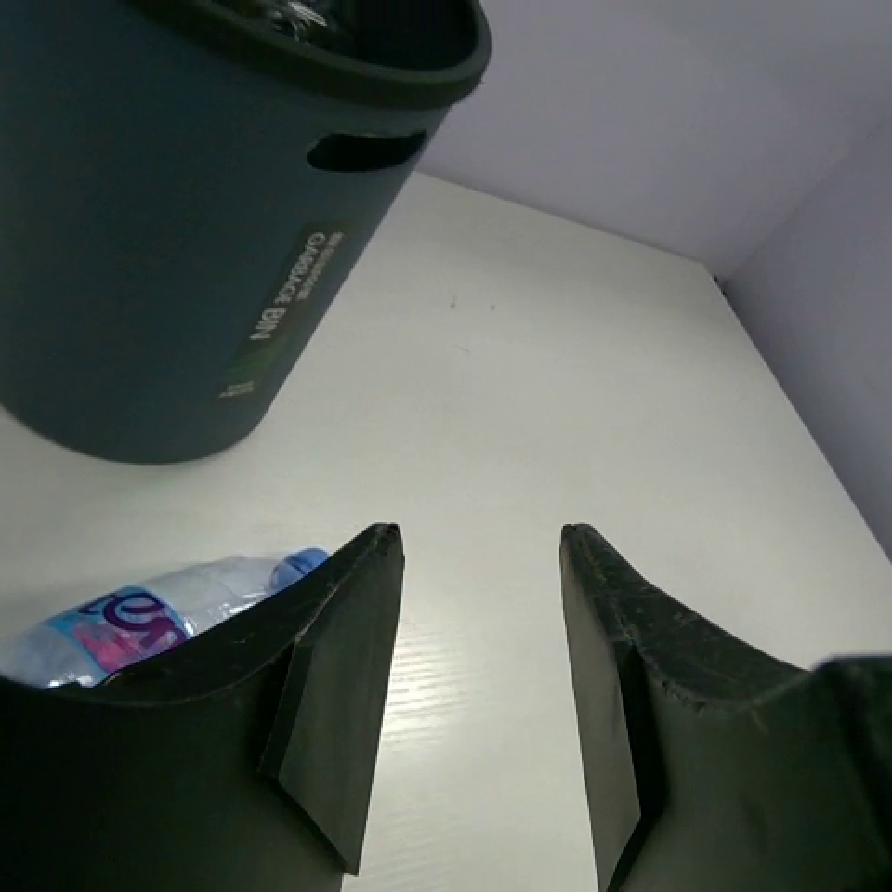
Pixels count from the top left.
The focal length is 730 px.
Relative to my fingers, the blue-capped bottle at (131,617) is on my left.
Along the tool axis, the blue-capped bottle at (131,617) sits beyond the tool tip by 4.0 cm.
